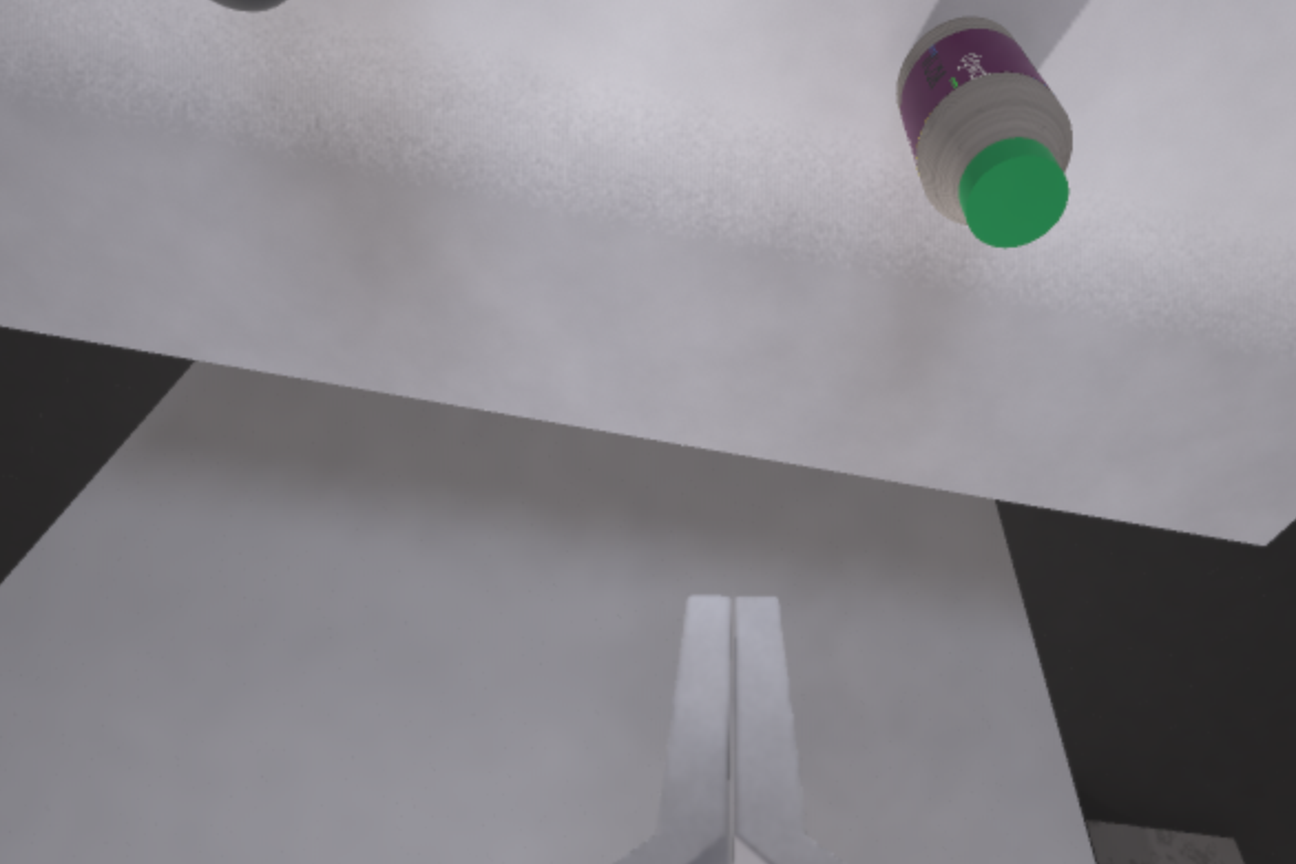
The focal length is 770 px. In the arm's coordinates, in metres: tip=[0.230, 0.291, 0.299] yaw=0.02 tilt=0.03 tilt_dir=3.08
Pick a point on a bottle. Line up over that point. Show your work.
Bottle: at (985, 131)
Going straight down, the gripper lands at: (757, 41)
Error right in the picture ≈ 0.071 m
Error up in the picture ≈ 0.000 m
Picture right, in the arm's axes = (cos(yaw), sin(yaw)) = (cos(0.02), sin(0.02)) = (1.000, 0.020)
Picture up, in the arm's axes = (-sin(yaw), cos(yaw)) = (-0.020, 1.000)
Move = error right * picture right + error up * picture up = 0.071 * (1.000, 0.020) + 0.000 * (-0.020, 1.000) = (0.071, 0.001) m
New position = tip + move = (0.230, 0.291) + (0.071, 0.001) = (0.301, 0.292) m
Length of the move = sqrt(0.071^2 + 0.001^2) = 0.071 m
Lined up before the move (within 0.02 m)? 0.071 >= 0.02, so no
